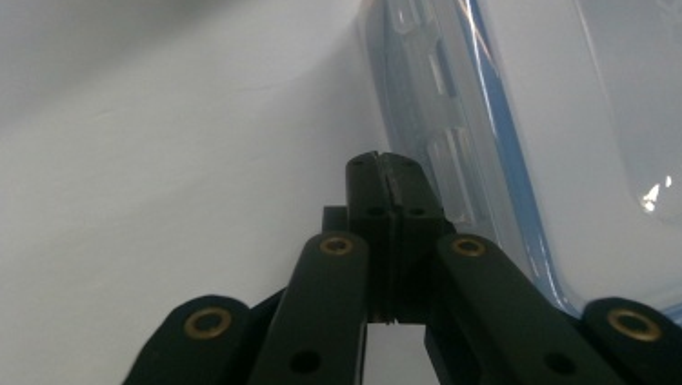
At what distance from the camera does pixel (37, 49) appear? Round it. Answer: about 0.12 m
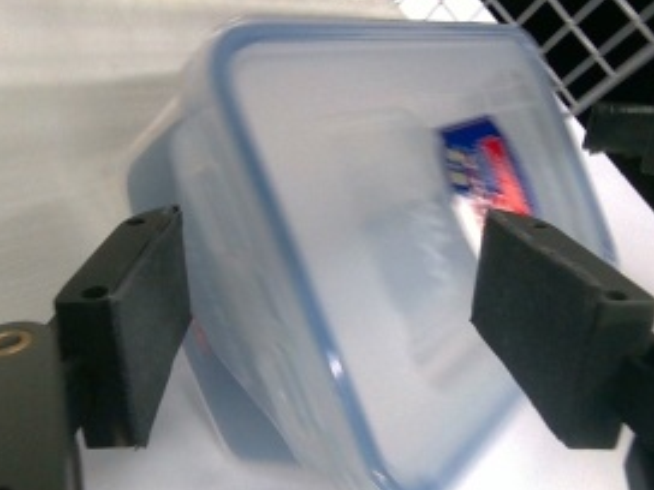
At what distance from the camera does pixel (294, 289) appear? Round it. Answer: about 0.10 m
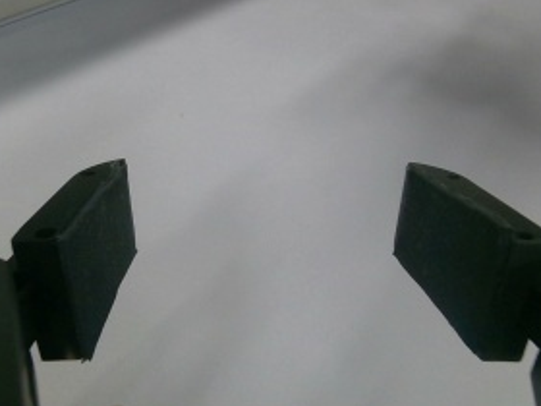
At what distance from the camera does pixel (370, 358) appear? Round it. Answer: about 0.17 m
